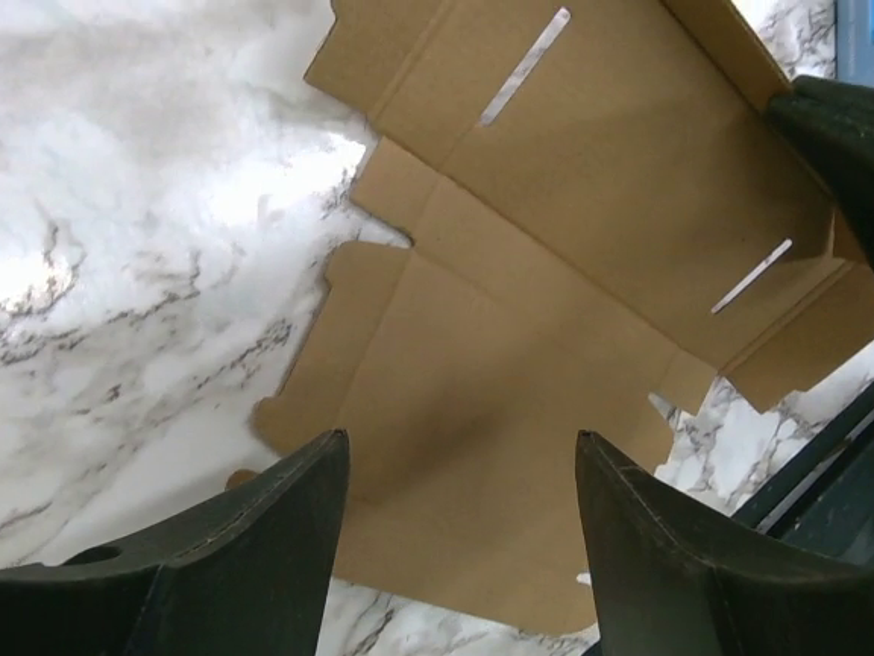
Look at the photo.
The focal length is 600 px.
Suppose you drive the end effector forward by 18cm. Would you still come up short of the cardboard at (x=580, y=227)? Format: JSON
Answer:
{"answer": false}
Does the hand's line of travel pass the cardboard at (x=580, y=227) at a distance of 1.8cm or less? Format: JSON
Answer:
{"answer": false}
